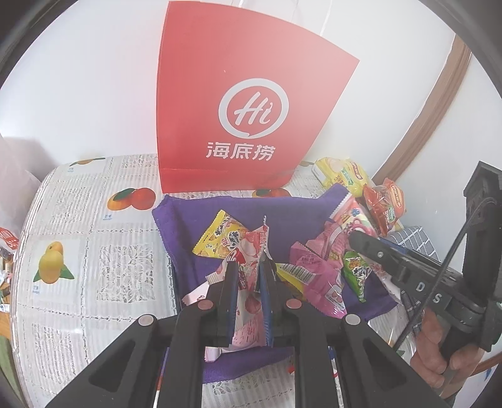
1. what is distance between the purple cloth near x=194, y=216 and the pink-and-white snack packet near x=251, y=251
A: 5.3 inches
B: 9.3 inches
A
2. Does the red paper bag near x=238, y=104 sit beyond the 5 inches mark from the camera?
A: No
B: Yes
B
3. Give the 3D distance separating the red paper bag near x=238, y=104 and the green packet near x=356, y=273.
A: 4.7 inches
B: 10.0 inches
B
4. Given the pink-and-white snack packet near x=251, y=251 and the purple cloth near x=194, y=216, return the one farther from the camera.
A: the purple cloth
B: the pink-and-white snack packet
A
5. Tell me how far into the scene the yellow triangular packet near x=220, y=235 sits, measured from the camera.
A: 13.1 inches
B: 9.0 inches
B
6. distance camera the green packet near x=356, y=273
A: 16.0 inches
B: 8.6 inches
B
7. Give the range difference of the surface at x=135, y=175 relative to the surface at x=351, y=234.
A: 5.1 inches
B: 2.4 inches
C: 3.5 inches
A
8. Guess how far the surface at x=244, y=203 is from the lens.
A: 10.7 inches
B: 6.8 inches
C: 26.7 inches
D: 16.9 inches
A
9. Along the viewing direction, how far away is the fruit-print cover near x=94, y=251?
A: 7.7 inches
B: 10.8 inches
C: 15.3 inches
A
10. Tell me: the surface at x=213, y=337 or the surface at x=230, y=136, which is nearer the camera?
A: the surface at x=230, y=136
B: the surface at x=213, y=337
B
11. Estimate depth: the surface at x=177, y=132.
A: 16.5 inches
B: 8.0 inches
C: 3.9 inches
B
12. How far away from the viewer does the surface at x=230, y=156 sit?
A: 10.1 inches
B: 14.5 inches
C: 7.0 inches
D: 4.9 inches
A
